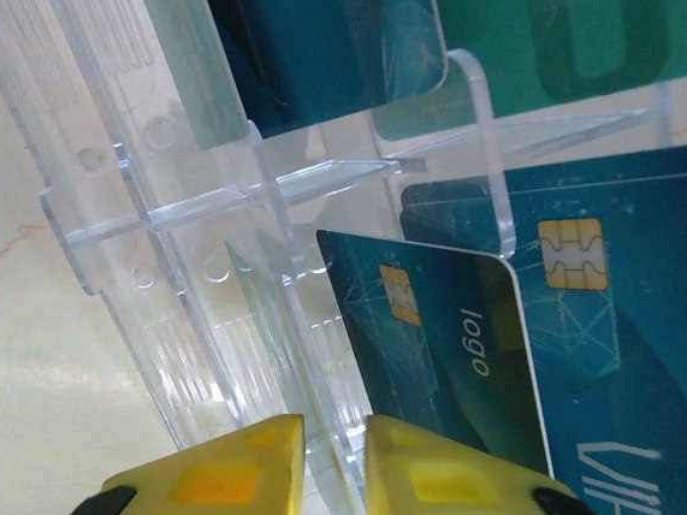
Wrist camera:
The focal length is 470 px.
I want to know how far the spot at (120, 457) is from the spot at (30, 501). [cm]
3.3 centimeters.
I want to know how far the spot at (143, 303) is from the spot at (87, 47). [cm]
7.4 centimeters.
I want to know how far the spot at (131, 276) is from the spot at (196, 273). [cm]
1.9 centimeters.
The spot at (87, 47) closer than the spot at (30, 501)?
Yes.
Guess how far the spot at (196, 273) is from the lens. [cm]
14.6 centimeters.
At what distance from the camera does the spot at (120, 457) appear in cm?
15.6 centimeters.
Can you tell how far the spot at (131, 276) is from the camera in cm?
14.2 centimeters.
